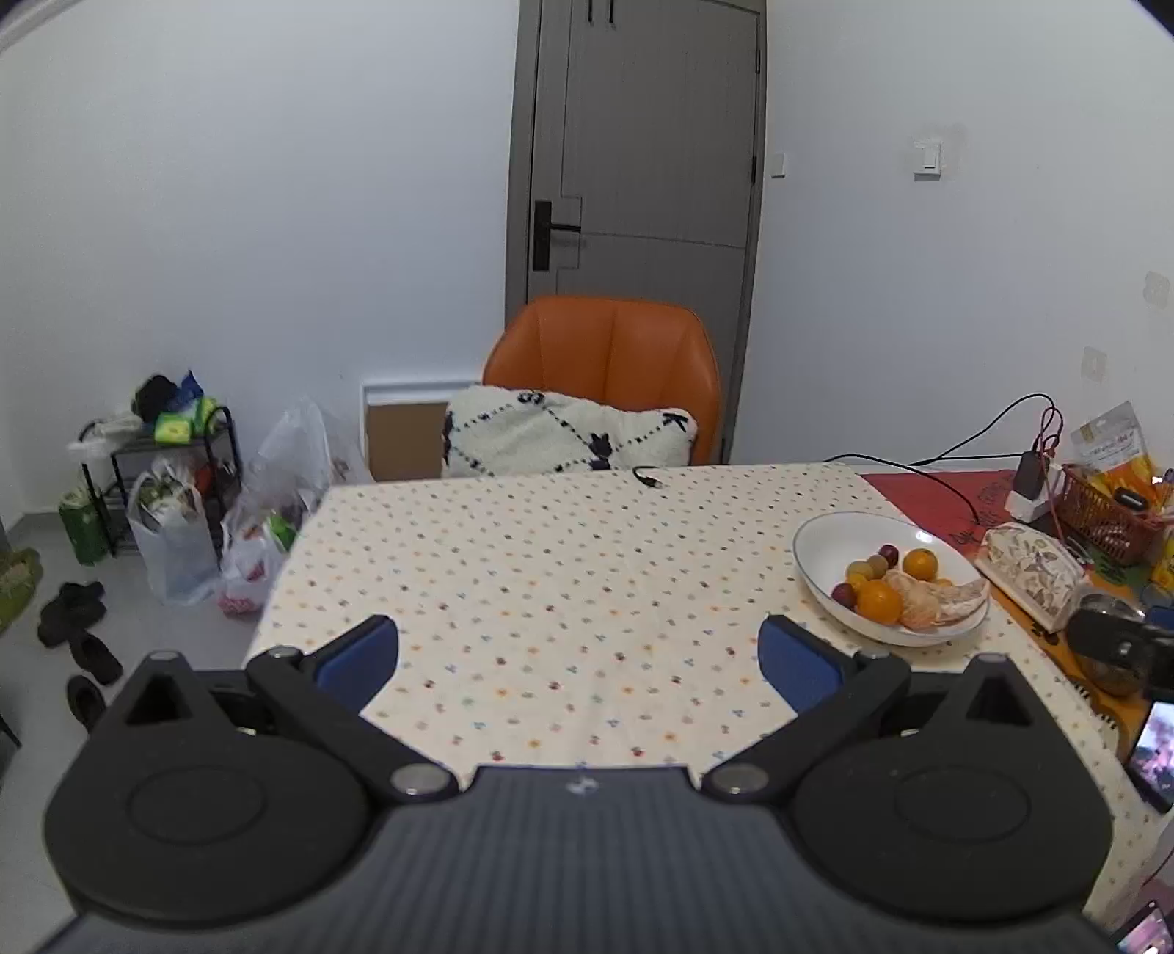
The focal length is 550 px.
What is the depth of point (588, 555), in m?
0.532
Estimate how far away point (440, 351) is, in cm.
179.0
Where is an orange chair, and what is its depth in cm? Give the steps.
Location: (604, 360)
Edges: (513, 318), (723, 399)
Span in pixels = √((723 − 513)² + (399 − 318)²) = 225 px
Physical span ≈ 46.8 cm
Depth = focal length × physical span / span in pixels = 550 × 46.8 / 225 = 114.4 cm
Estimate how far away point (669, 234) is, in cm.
174.8
